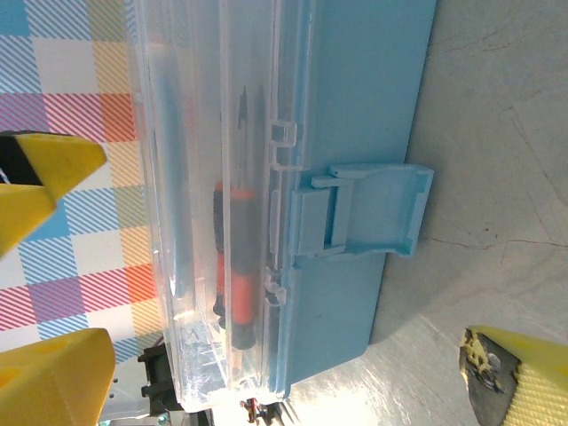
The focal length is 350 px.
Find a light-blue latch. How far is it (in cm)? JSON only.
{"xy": [364, 209], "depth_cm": 16.9}
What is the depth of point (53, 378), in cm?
7.1
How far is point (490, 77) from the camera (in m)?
0.140
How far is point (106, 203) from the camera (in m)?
0.682
